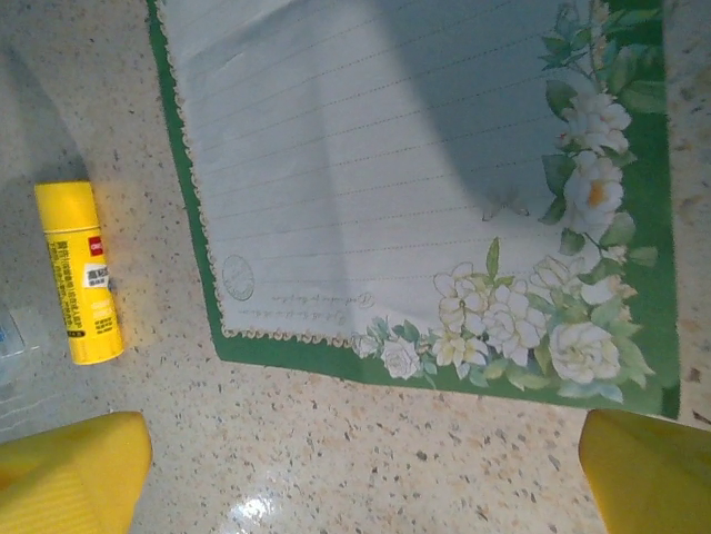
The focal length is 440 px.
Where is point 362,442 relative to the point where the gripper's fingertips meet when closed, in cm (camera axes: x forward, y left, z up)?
(6.4, -0.1, -2.7)

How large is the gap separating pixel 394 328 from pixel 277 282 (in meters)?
0.052

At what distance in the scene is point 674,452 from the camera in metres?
0.070

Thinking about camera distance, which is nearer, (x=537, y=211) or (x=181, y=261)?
(x=537, y=211)

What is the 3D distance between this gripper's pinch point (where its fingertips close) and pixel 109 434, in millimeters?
50

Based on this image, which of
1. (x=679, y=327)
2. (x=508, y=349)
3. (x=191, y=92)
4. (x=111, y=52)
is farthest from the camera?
(x=111, y=52)

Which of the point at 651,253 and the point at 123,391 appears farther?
the point at 123,391

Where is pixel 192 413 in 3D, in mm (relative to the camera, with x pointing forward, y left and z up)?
(222, 84, -73)

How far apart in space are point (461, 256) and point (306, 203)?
5.8cm

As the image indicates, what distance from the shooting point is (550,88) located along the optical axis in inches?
3.90

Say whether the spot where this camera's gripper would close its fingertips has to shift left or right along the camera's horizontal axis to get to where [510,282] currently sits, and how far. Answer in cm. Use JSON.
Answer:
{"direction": "right", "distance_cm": 3.9}

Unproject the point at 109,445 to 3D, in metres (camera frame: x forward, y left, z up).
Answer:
(0.081, 0.047, -0.033)

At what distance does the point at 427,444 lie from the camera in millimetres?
140

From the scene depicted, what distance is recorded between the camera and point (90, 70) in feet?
0.693

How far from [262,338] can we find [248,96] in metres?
0.093

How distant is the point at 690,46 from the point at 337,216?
96 mm

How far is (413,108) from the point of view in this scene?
11.9cm

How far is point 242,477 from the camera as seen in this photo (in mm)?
207

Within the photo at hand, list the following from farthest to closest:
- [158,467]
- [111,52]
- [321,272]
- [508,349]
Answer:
1. [158,467]
2. [111,52]
3. [321,272]
4. [508,349]

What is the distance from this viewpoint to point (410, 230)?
0.420ft

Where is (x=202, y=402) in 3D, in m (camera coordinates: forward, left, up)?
(0.214, 0.076, -0.064)

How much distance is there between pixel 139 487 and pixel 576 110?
127 mm

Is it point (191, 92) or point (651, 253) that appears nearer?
point (651, 253)

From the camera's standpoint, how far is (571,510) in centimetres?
11.7

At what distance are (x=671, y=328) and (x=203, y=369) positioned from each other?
18.5 centimetres

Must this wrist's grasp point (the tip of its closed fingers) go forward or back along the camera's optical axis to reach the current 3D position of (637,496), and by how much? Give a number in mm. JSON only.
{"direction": "back", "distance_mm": 17}

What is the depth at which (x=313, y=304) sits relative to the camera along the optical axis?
15.6 cm
